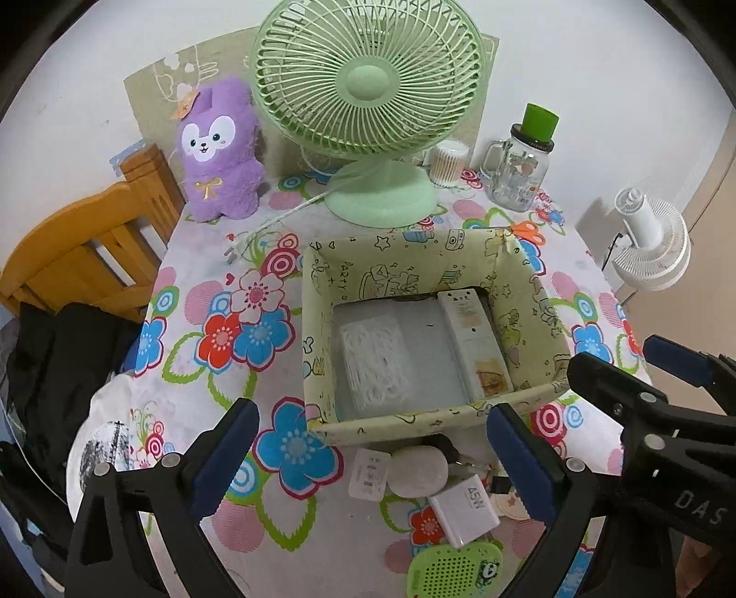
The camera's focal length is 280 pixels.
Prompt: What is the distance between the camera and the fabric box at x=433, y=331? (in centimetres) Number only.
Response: 28.9

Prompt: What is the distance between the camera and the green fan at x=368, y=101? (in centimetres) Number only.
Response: 18.7

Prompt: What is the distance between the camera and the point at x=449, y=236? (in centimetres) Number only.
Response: 23.5

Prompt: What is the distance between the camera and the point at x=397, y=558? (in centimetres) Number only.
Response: 18.5

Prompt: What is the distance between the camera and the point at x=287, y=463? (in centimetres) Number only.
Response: 22.7

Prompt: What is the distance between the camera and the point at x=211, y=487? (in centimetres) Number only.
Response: 6.6

